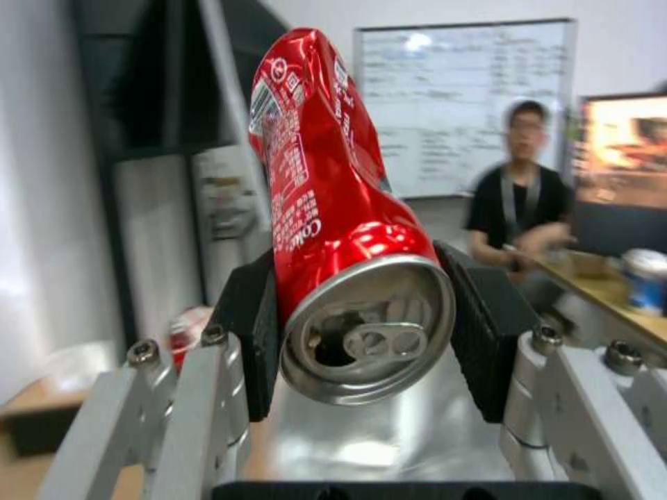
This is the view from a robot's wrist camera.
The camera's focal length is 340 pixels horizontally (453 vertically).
Input: Find the difference in distance from the camera, pixel <568, 22> versus pixel <194, 133>.
Output: Seen from the camera, pixel <568, 22> lies further off than pixel <194, 133> by about 50.5 inches.
Input: Find the difference in distance from the camera, pixel <629, 123> versus pixel <48, 80>.
Output: Seen from the camera, pixel <629, 123> lies further off than pixel <48, 80> by about 11.2 inches.
Input: Find the difference in distance from the camera, pixel <467, 168> versus pixel <67, 148>.
Output: Seen from the camera, pixel <467, 168> lies further off than pixel <67, 148> by about 69.4 inches.
Input: Please estimate how far pixel <629, 123> lies from pixel <568, 22>.
Output: distance from pixel <629, 123> to pixel <568, 22> is roughly 72.7 inches
